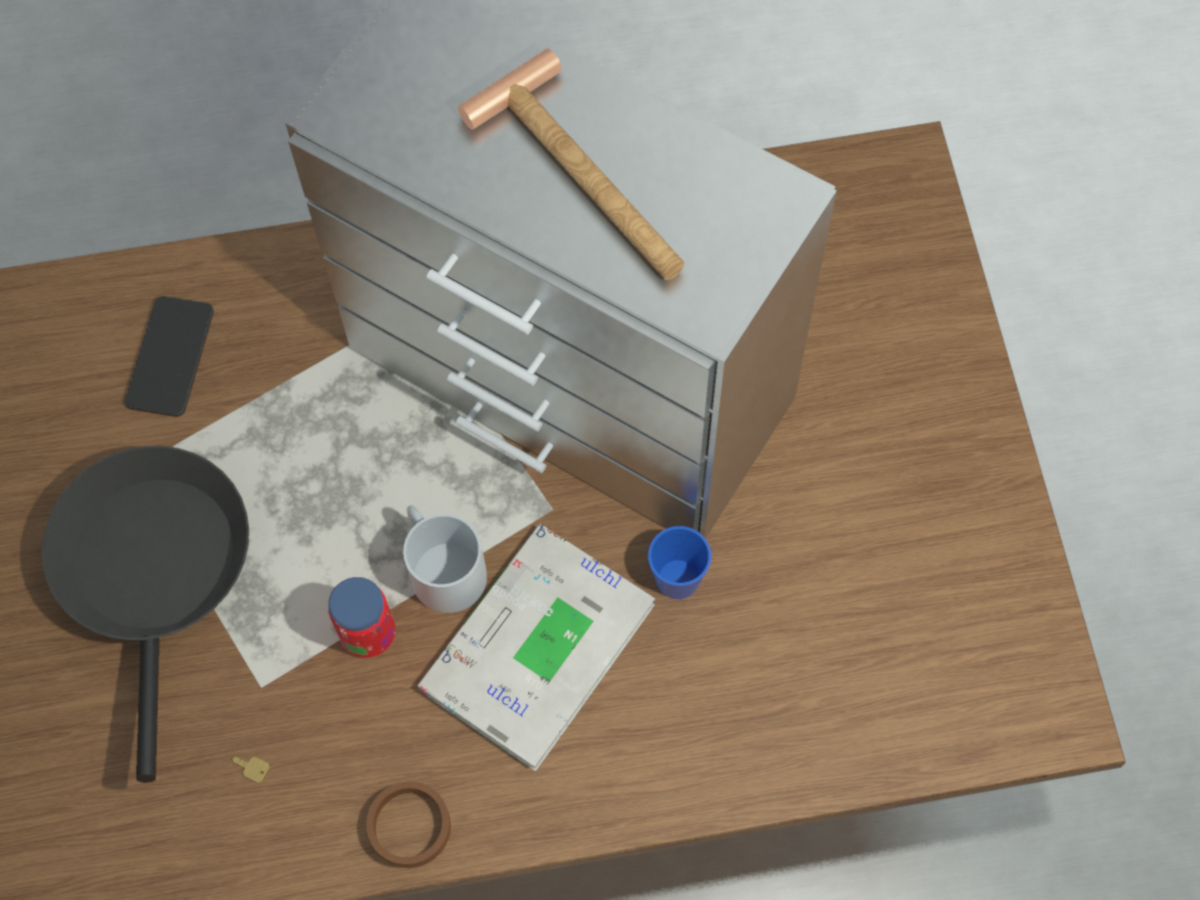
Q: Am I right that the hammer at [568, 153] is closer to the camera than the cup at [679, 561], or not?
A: yep
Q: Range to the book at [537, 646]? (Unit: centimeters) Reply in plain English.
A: Depth: 215 centimetres.
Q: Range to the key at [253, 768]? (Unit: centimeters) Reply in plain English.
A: 212 centimetres, roughly.
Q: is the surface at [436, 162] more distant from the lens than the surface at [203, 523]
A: nope
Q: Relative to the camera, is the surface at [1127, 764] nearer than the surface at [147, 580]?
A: nope
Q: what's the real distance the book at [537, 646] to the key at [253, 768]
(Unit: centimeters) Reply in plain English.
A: roughly 35 centimetres
